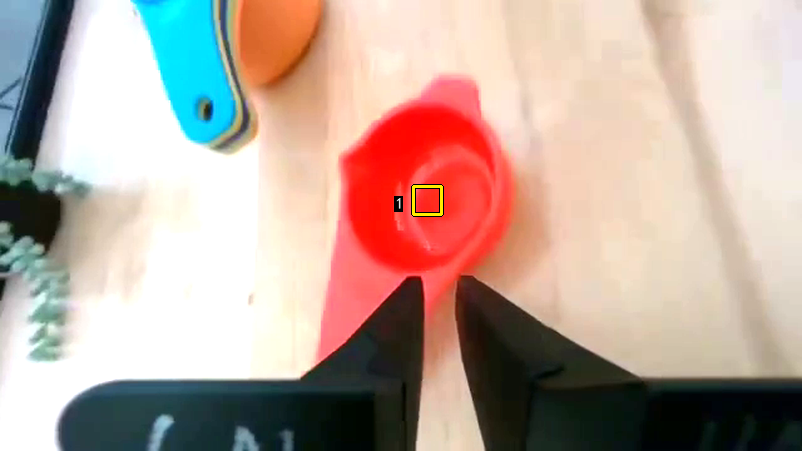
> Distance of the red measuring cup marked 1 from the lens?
The depth is 16.0 cm.
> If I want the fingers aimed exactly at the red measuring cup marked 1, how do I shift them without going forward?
Needs 0.1 cm left and 1.2 cm up to point at the red measuring cup marked 1.
